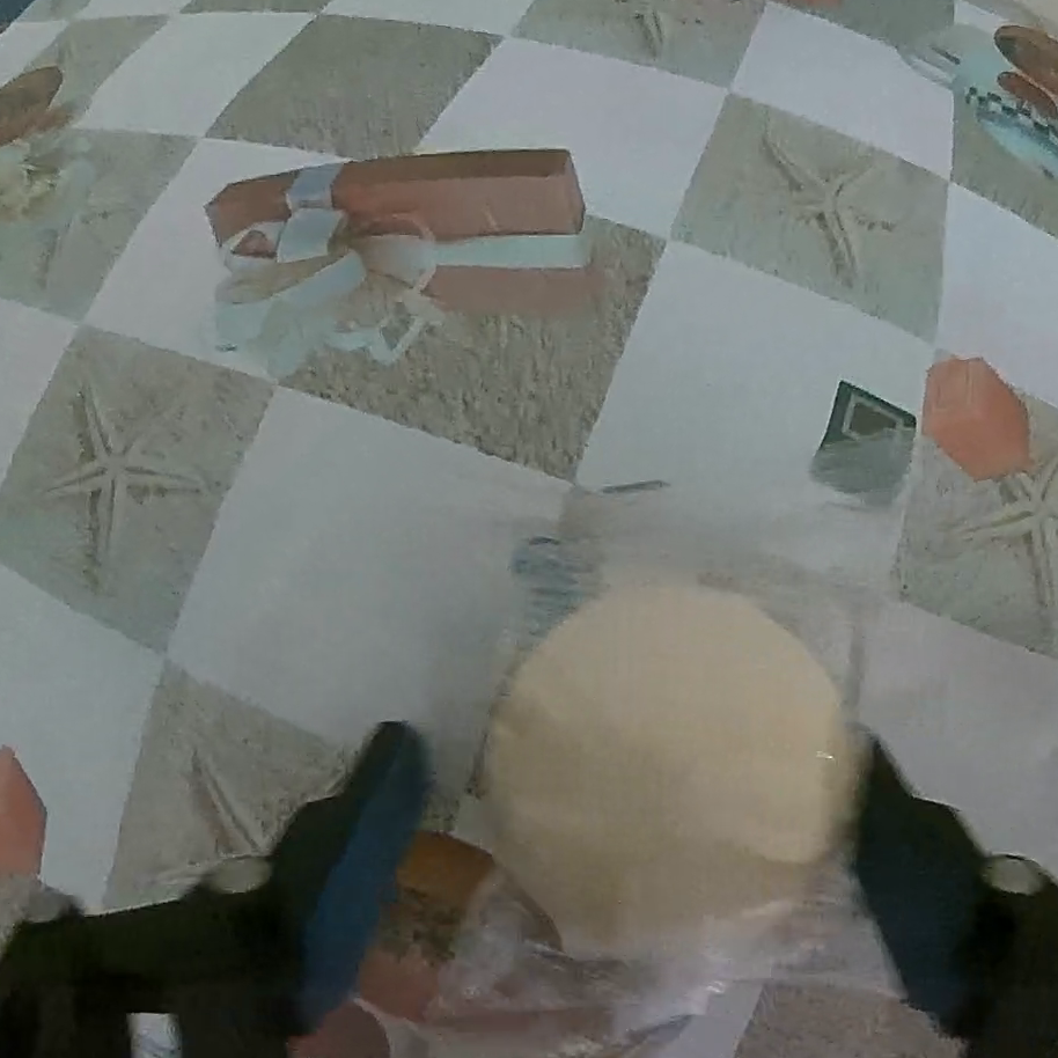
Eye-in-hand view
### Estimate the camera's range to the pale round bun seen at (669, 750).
Roughly 103 millimeters

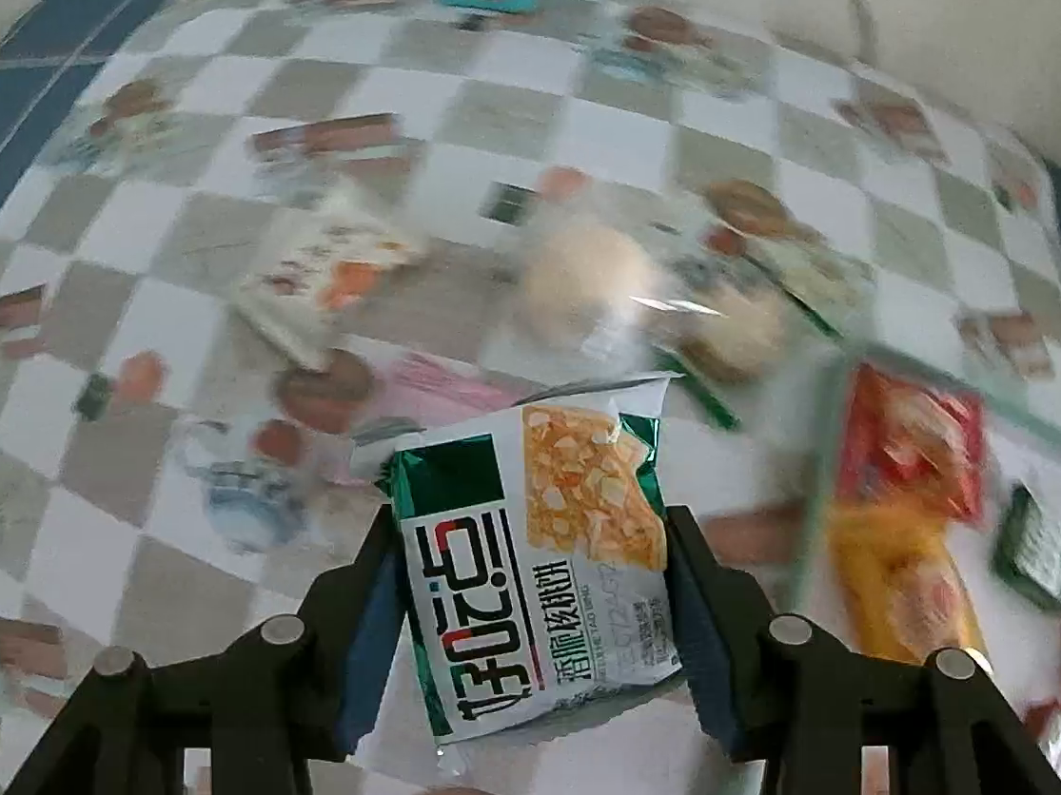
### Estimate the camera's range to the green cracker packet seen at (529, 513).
Roughly 101 millimeters

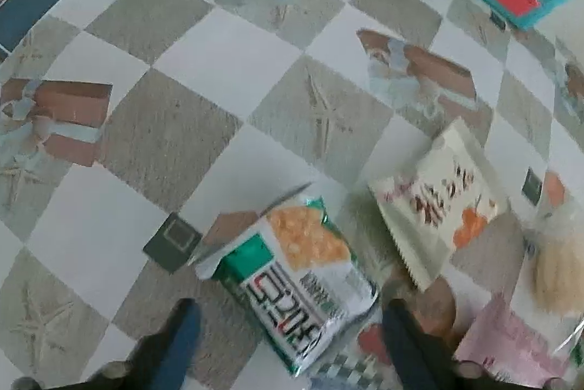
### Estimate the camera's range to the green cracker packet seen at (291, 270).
Roughly 133 millimeters

